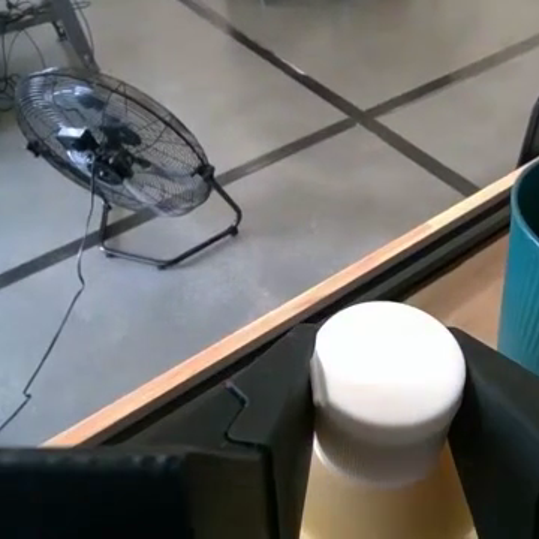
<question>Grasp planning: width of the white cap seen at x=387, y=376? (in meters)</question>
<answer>0.024 m</answer>
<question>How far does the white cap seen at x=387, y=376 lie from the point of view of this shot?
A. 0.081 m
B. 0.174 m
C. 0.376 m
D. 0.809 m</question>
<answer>A</answer>
